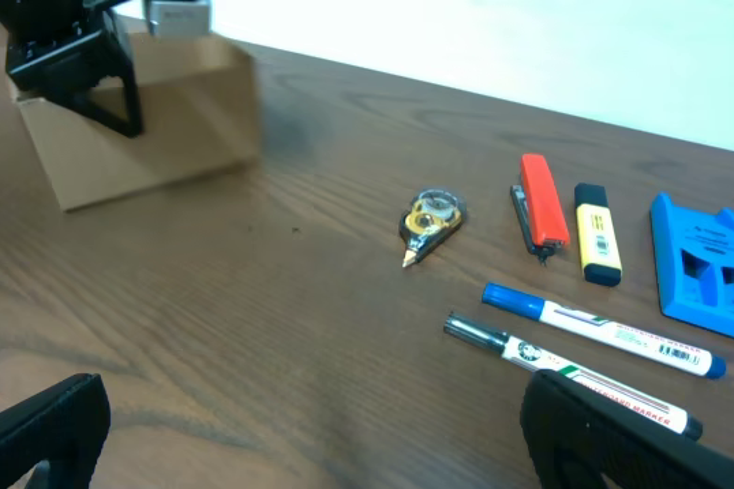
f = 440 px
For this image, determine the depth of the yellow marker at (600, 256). 326 millimetres
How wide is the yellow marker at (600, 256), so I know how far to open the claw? 28 millimetres
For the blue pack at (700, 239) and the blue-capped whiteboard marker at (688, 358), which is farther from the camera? The blue pack
